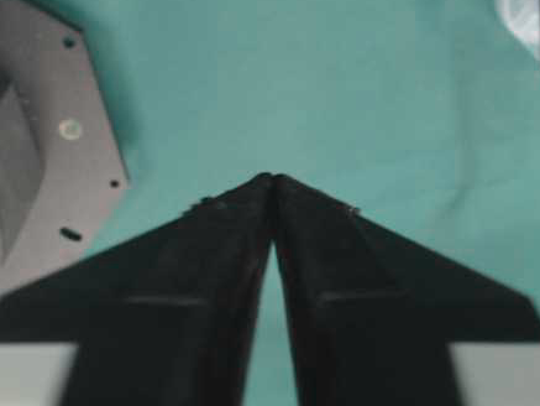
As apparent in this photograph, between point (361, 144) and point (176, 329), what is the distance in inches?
13.62

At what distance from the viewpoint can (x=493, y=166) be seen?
446mm

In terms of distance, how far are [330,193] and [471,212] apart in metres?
0.333

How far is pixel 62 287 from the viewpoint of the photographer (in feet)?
0.321

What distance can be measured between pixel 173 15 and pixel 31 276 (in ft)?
0.993

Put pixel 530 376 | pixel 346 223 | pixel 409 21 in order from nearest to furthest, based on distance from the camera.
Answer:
pixel 530 376, pixel 346 223, pixel 409 21

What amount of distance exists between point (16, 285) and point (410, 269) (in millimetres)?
53

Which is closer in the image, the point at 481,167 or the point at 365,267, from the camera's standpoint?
the point at 365,267

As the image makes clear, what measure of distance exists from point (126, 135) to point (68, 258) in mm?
316

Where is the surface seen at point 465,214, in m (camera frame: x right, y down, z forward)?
(0.114, 0.007, 0.461)

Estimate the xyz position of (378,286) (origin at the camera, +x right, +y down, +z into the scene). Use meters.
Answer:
(0.014, 0.011, 0.102)

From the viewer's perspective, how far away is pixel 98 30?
38.6cm

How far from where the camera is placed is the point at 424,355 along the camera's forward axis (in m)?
0.089

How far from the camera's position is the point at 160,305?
0.315ft

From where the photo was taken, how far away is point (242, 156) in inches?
16.89

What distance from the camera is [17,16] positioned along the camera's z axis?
14.43 inches

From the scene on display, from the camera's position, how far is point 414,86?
1.363 feet

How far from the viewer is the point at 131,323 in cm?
9.2

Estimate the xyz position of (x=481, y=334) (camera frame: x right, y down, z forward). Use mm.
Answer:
(24, 15, 92)

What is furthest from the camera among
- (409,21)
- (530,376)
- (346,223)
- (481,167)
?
(481,167)

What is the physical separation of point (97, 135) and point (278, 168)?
0.330 feet

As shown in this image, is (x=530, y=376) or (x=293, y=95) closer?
(x=530, y=376)

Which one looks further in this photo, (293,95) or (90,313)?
(293,95)
